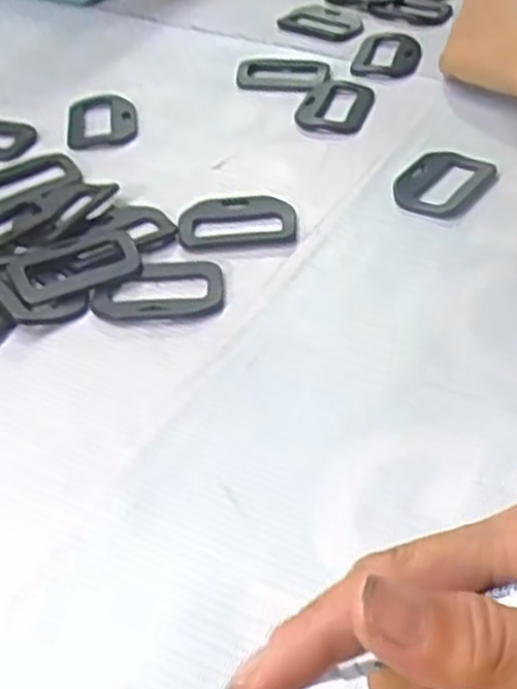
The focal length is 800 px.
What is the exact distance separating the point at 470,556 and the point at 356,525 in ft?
0.360

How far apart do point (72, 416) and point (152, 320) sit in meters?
0.063

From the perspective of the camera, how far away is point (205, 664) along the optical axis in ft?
0.812

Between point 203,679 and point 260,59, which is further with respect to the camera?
point 260,59

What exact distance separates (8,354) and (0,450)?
5.5cm

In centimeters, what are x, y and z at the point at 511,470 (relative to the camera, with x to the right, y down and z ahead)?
(9.5, 4.7, 29.3)

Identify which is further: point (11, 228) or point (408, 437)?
point (11, 228)

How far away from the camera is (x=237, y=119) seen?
51.5 centimetres

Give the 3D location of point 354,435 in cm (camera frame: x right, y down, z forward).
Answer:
(3.8, 3.7, 31.7)

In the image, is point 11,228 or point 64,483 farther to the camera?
point 11,228

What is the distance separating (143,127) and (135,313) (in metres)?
0.181

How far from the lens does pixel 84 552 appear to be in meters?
0.283

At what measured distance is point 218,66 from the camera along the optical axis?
56.7cm

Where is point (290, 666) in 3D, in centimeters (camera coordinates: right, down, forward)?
(0.7, 6.8, 16.4)

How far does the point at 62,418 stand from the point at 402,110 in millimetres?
300

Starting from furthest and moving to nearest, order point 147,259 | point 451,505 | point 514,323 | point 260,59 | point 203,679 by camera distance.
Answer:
point 260,59 → point 147,259 → point 514,323 → point 451,505 → point 203,679

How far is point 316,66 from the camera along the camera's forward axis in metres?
0.558

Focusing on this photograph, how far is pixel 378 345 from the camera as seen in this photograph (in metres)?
0.353

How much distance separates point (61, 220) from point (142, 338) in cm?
11.1

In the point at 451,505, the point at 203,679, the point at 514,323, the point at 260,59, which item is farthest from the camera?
the point at 260,59

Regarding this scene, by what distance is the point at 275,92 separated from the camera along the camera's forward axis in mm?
541

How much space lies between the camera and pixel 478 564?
173 mm

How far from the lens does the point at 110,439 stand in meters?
0.322
